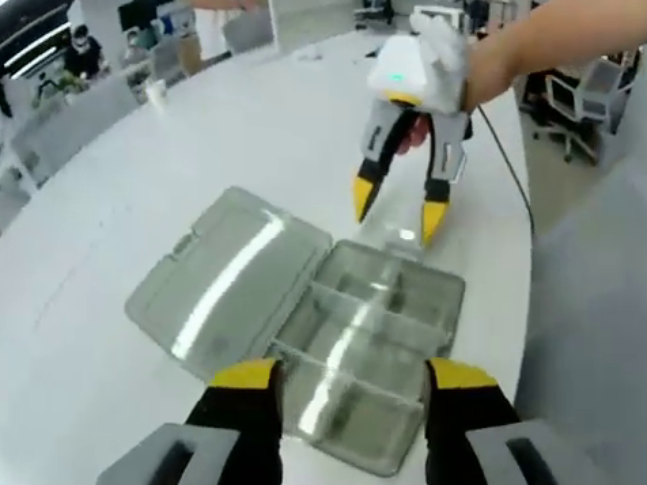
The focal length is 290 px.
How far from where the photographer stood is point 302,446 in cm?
18.3

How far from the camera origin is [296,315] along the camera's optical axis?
220 millimetres

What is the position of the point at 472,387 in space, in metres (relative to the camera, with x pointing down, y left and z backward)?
(0.048, -0.047, -0.076)

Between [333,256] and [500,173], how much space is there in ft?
1.012

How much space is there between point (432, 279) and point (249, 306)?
15.1cm

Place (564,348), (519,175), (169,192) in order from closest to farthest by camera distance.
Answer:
(564,348) → (519,175) → (169,192)

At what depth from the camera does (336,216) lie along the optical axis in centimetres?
33.9

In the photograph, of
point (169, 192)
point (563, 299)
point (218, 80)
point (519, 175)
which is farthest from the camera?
point (218, 80)

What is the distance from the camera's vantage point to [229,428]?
0.067m

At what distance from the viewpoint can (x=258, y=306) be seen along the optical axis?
0.745 feet

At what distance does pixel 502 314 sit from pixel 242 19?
1521 mm

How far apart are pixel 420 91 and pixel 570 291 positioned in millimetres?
232

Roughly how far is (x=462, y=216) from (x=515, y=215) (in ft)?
0.263

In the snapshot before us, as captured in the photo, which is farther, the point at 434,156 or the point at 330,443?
the point at 434,156

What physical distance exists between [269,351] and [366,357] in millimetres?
83

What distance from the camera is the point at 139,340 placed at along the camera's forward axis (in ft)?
0.828

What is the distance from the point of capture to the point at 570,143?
73.32 inches

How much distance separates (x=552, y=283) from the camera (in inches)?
9.08

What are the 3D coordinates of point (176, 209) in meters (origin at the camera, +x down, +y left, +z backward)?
(-0.047, 0.218, -0.384)

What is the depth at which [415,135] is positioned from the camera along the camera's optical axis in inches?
10.63

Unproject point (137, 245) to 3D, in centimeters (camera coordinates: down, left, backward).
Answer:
(0.5, 26.2, -34.7)

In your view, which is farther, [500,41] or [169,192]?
[169,192]

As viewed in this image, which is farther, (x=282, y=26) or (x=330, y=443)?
(x=282, y=26)
